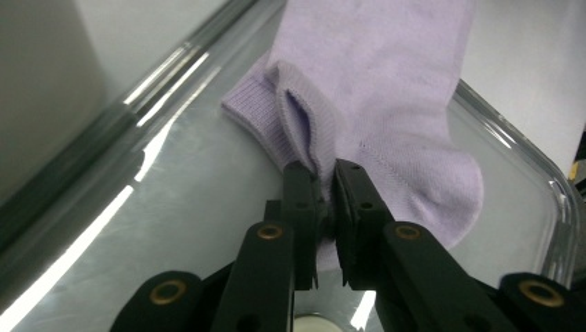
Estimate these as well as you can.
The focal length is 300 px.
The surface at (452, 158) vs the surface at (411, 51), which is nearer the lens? surface at (452, 158)
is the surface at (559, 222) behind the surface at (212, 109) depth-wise yes
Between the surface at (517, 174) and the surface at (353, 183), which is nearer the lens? surface at (353, 183)
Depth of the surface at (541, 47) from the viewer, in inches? 7.5
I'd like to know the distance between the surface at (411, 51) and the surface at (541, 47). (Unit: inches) 5.0
